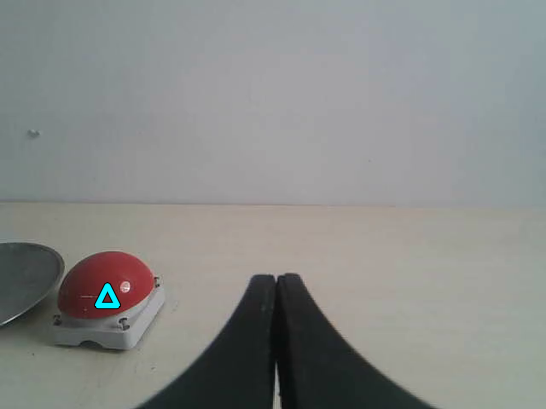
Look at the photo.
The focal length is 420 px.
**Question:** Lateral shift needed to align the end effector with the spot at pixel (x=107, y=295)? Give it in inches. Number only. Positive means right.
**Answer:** -6.1

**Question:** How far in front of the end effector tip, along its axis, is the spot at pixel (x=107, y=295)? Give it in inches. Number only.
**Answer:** 9.5

